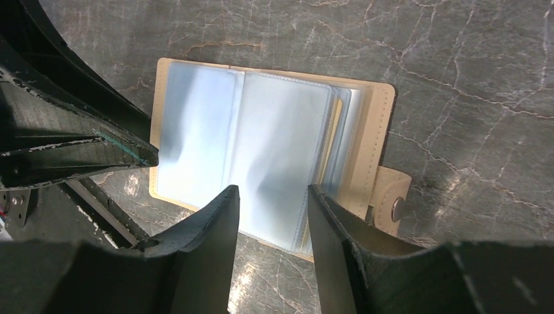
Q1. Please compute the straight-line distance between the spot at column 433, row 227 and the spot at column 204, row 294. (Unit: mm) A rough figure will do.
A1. I'd say 114 mm.

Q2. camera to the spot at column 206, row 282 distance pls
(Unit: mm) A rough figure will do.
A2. Its depth is about 76 mm.

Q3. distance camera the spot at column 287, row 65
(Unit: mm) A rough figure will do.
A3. Looks like 165 mm.

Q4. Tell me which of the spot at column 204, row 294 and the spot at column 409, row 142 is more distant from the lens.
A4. That's the spot at column 409, row 142.

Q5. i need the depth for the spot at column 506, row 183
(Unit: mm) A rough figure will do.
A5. Roughly 122 mm.

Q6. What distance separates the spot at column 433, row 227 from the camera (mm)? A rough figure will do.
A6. I'd say 137 mm.

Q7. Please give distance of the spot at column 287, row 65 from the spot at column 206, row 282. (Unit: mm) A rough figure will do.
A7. They're about 128 mm apart.

